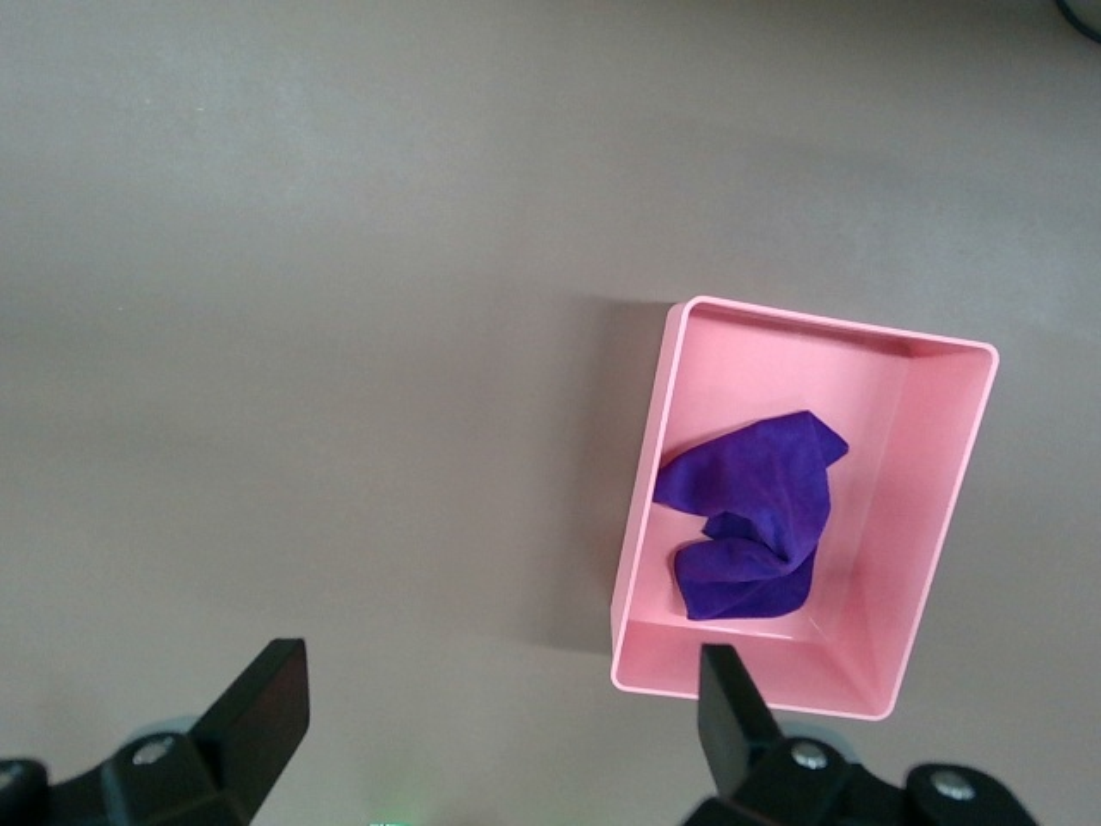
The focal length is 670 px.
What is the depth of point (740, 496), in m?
0.565
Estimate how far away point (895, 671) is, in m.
0.556
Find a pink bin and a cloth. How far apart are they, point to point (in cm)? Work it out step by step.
Pink bin: at (904, 394), depth ≈ 59.1 cm
Cloth: at (759, 482), depth ≈ 56.7 cm
Gap in the image plane ≈ 15.7 cm
Depth gap = 59.1 - 56.7 = 2.4 cm
Distance = √(gap in the image plane² + depth gap²) = √(15.7² + 2.4²) = 15.9 cm
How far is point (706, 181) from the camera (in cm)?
55.3
